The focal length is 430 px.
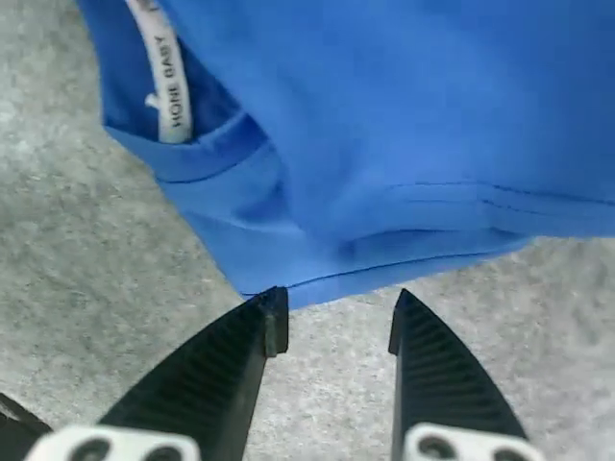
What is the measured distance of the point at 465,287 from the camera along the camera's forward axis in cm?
17.8

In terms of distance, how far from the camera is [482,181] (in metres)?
0.148

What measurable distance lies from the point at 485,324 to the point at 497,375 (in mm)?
33

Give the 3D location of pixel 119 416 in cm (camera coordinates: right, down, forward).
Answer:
(-3.7, 3.4, 8.0)

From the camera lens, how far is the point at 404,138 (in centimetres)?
14.2

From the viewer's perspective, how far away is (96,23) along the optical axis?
128 mm

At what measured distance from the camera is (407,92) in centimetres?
13.5

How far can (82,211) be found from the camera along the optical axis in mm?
167

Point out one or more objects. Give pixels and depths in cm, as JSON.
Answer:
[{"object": "blue shirt", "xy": [384, 115], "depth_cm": 13.8}]

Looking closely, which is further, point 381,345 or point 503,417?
point 381,345

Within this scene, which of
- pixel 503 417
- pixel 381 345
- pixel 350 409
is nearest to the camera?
pixel 503 417

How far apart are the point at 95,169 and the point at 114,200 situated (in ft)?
0.043

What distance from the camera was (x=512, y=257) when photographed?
0.171 meters

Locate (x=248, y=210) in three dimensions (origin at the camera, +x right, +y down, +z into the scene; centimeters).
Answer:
(-2.4, -0.7, 15.2)

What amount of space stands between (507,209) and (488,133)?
2.8cm

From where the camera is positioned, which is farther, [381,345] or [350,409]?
[350,409]

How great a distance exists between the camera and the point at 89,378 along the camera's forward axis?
0.694 ft

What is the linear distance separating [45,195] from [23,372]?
0.333 ft
